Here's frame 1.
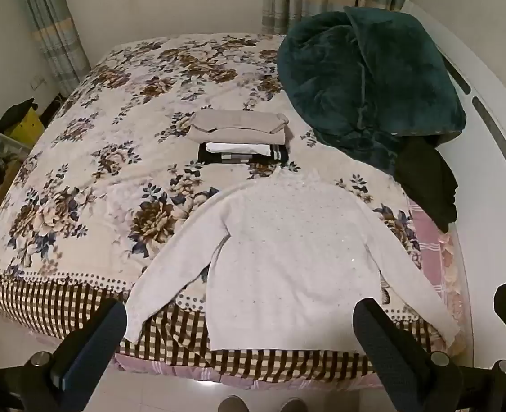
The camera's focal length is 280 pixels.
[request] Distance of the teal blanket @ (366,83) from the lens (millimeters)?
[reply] 915 mm
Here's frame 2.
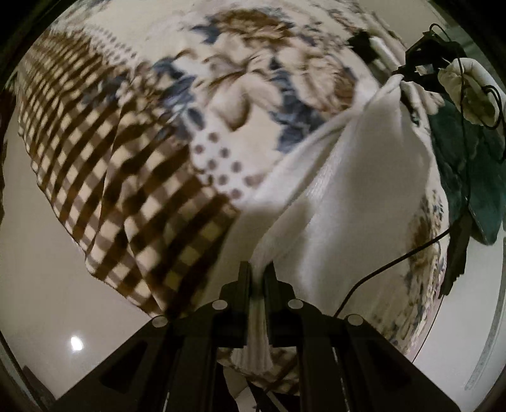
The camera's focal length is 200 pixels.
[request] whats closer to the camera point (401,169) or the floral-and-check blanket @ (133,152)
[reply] the floral-and-check blanket @ (133,152)
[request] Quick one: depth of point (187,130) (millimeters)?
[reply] 172 mm
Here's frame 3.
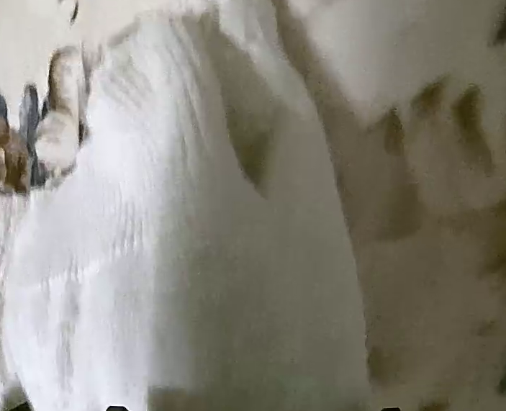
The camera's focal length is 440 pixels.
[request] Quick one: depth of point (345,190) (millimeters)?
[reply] 114 mm
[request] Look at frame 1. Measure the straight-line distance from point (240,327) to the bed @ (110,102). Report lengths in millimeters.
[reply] 1125 mm
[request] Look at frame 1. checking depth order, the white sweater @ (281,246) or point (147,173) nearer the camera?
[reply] the white sweater @ (281,246)
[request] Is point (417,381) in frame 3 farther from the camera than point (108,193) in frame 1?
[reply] no
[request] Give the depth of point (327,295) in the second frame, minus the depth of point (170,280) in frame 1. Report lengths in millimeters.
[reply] -484 mm
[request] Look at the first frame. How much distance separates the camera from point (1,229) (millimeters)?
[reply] 748 mm
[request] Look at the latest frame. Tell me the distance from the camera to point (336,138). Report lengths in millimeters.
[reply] 115 mm
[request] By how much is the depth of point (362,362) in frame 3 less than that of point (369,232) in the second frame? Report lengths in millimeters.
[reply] 111 mm
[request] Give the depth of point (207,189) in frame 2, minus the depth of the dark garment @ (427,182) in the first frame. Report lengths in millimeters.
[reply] -648 mm
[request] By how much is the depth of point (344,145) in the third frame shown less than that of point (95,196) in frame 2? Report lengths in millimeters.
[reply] 26 mm
